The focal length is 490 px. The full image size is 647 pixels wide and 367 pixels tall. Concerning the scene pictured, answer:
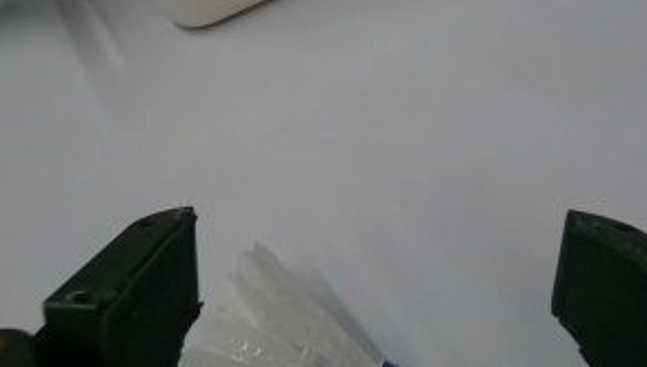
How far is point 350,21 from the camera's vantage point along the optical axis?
1.132ft

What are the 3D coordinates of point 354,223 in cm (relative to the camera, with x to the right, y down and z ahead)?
(1.4, 1.9, 22.4)

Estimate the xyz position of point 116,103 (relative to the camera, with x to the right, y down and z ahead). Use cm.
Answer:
(-13.9, -5.4, 32.8)

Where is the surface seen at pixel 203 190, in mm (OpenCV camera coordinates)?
(-64, 4, 258)

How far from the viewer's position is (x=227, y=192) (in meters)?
0.253

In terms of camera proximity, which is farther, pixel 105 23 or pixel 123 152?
pixel 105 23

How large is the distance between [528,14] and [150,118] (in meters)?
0.252

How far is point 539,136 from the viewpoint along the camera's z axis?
240 millimetres

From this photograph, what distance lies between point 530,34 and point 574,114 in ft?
0.253

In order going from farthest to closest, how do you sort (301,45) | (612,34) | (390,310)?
(301,45)
(612,34)
(390,310)

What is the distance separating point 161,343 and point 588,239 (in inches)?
3.17

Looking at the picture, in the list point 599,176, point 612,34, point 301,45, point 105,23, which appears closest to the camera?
point 599,176

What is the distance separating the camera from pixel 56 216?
26.6cm

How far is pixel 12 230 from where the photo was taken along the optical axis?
0.872 ft

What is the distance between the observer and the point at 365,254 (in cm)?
21.1

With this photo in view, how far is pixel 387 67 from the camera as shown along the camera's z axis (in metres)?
0.300

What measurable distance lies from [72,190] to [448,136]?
0.212 meters

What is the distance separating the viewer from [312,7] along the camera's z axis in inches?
14.45

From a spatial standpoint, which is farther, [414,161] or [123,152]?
[123,152]

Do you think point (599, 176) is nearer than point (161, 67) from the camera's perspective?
Yes

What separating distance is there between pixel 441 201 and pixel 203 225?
0.116 m

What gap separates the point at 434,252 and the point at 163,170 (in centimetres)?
15.9

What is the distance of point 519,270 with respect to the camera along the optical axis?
19.2 centimetres
